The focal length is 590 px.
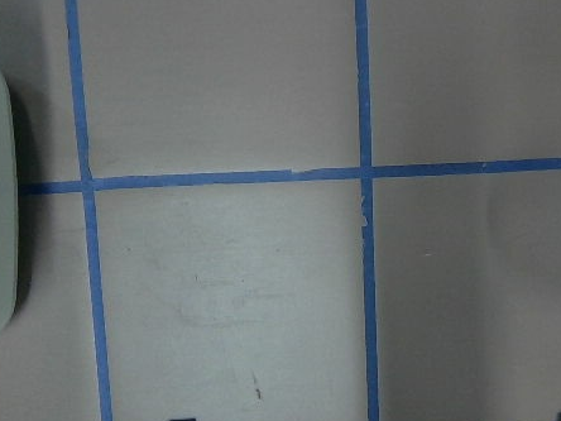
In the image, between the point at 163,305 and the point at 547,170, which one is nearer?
the point at 547,170

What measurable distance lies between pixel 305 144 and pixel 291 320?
15.5cm

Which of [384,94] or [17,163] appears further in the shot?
[17,163]

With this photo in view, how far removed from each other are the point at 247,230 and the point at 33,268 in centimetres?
19.2

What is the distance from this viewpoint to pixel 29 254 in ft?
1.748

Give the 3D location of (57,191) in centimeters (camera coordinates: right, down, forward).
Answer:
(-19.2, -1.6, 52.5)

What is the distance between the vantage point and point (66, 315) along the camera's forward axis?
1.758 feet

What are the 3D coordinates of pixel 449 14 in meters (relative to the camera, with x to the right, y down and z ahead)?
(0.140, -0.163, 0.479)

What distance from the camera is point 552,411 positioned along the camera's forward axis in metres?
0.507

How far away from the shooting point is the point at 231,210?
0.512 m

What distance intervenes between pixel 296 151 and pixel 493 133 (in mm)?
168

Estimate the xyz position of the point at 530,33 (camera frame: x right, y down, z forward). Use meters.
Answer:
(0.207, -0.148, 0.475)

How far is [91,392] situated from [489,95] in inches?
17.22

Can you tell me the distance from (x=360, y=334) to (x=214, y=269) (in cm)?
14.1

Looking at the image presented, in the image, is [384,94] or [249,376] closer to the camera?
[384,94]

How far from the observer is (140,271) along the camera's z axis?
52.6 cm

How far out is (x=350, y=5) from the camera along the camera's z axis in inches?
19.13

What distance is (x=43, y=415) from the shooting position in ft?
1.799

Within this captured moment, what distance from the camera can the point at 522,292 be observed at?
1.637 feet

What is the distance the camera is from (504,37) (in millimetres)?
477

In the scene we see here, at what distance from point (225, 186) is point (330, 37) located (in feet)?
0.505
